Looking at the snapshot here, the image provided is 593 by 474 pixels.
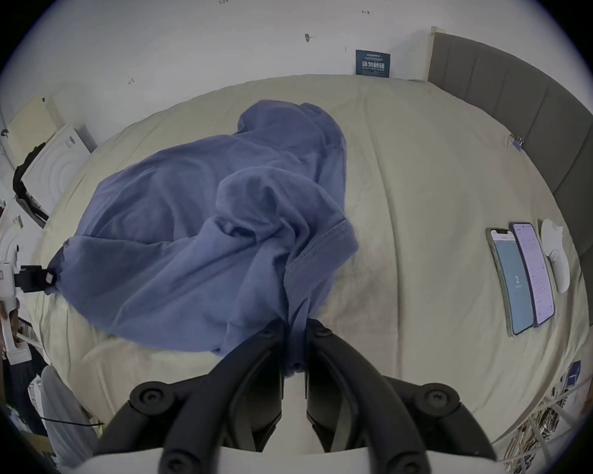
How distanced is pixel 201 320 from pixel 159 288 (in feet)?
0.187

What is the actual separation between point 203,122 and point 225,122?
0.093 meters

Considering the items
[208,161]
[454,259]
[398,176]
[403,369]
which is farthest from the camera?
[208,161]

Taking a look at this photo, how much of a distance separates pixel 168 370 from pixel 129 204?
0.869ft

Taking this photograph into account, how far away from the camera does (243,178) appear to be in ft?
0.469

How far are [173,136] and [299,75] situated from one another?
1.818 feet

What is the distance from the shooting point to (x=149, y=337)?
0.457 ft

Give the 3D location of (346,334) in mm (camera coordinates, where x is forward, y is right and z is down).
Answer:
(142, 42, 80)

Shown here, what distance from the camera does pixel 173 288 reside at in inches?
6.12

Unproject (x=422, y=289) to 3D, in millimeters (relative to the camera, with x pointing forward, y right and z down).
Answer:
(152, 119, 49)

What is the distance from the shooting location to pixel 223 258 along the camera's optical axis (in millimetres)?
159

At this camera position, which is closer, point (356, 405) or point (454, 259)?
point (356, 405)

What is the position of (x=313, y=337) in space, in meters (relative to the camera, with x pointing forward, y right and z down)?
(0.083, 0.008, 0.048)

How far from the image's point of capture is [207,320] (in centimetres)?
14.6

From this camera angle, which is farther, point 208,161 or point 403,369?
point 208,161

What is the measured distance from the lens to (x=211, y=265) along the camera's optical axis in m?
0.158

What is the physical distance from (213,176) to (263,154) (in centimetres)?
7.3

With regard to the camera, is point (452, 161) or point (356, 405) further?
point (452, 161)

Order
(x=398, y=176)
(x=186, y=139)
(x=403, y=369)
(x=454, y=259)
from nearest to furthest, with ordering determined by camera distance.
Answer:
(x=403, y=369) < (x=454, y=259) < (x=398, y=176) < (x=186, y=139)

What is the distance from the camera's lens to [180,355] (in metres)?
0.138

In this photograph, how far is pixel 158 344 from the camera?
13.9 centimetres

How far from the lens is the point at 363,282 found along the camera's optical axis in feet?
0.534

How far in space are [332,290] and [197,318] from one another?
0.408 ft
